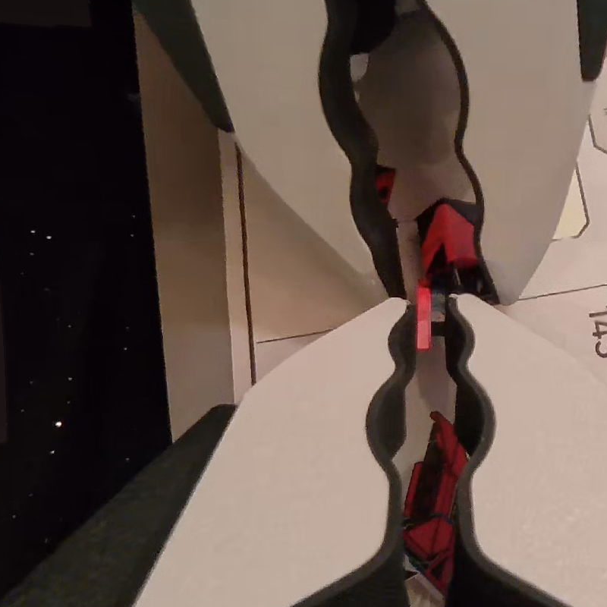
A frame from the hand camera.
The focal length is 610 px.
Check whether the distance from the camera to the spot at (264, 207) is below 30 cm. yes
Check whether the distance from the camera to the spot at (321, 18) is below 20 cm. yes
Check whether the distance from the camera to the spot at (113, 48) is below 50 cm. yes
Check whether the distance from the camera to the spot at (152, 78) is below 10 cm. no
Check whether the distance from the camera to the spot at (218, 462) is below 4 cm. no
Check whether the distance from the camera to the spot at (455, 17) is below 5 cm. no
